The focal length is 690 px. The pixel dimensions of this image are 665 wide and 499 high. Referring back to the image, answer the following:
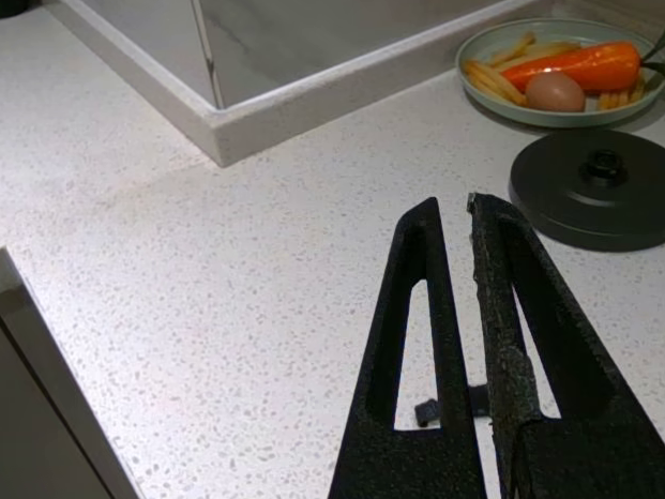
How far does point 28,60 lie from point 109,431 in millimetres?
554

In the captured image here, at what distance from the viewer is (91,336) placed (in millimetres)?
478

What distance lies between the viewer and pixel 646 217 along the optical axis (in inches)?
18.76

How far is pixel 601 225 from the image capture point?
0.477 m

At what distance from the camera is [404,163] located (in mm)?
588

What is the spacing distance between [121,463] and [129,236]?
0.672 ft

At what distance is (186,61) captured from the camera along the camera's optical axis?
0.606m

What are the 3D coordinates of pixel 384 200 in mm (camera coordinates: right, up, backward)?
(43, 39, -552)

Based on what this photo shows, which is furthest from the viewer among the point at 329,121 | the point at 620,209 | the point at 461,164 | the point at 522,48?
the point at 522,48

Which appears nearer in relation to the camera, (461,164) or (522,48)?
(461,164)

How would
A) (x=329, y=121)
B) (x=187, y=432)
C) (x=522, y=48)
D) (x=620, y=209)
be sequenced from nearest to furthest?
(x=187, y=432)
(x=620, y=209)
(x=329, y=121)
(x=522, y=48)

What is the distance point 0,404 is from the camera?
2.139 feet

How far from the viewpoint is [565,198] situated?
0.505 metres

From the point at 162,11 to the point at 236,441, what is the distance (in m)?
0.381

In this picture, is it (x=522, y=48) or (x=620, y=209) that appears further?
(x=522, y=48)

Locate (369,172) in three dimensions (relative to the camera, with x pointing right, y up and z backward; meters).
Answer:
(0.032, 0.065, -0.583)

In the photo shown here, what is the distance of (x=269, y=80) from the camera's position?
0.611 metres

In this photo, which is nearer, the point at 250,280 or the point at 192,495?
the point at 192,495

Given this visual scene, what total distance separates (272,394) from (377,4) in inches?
15.16

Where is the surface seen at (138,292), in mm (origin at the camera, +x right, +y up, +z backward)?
(-135, -30, -505)

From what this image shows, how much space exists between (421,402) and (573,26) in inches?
19.41

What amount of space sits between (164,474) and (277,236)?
0.202 meters

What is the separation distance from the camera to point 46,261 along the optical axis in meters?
0.542
